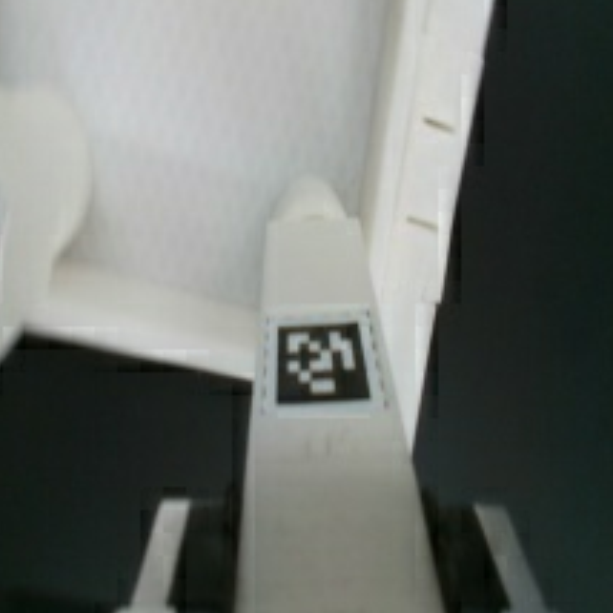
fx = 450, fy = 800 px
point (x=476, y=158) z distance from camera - 0.186 m
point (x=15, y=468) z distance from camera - 0.197 m
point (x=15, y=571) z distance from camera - 0.206 m
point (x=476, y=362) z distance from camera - 0.203 m
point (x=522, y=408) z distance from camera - 0.209 m
